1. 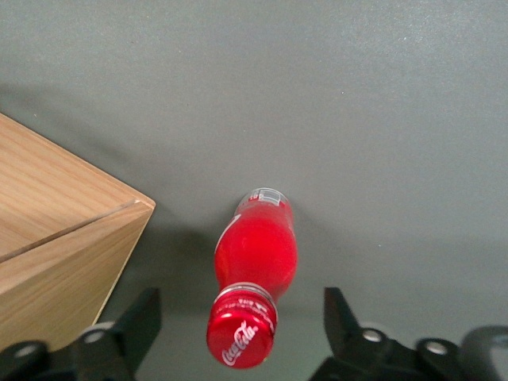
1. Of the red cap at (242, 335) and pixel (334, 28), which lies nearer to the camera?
red cap at (242, 335)
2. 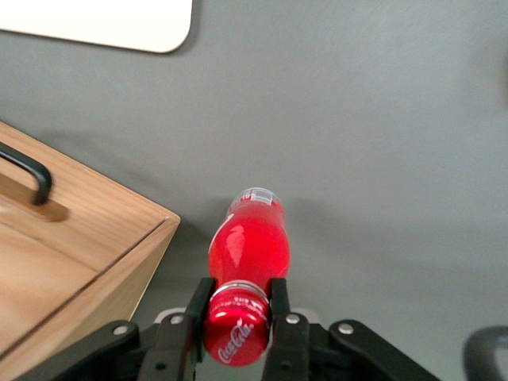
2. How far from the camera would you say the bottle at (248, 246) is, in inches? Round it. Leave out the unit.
7
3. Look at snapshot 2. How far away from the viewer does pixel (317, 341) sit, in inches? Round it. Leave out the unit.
4
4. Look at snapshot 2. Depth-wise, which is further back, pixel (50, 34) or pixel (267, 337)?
pixel (50, 34)
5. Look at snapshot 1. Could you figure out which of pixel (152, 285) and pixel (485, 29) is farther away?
pixel (152, 285)
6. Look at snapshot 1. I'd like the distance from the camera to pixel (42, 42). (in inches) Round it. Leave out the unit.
11
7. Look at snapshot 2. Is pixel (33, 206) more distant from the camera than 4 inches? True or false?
True.
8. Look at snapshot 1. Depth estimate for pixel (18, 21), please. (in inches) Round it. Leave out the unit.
11
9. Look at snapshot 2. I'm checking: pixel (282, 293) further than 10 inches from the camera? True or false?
False.
